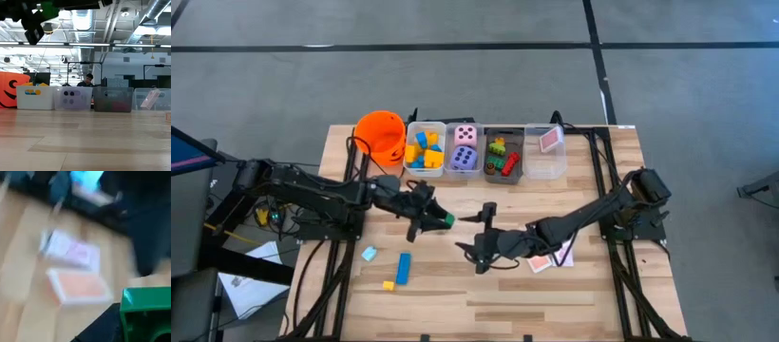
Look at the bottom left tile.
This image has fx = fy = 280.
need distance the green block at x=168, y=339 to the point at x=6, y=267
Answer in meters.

0.365 m

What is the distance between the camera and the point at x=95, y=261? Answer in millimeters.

504 mm

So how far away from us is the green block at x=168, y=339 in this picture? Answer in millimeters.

93 mm

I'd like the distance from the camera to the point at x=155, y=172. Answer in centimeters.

15.2 cm

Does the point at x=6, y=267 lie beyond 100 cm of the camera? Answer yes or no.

no

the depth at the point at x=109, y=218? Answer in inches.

26.0 in

